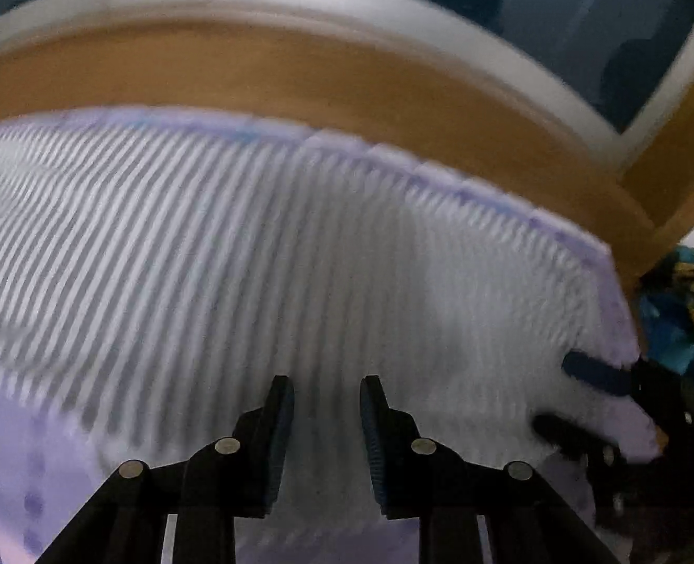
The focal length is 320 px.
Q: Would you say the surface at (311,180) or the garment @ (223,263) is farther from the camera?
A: the surface at (311,180)
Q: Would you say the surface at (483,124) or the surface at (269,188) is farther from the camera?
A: the surface at (483,124)
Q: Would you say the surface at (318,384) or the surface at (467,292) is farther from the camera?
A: the surface at (467,292)
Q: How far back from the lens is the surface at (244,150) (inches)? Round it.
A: 6in
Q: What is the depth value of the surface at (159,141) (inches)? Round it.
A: 6in
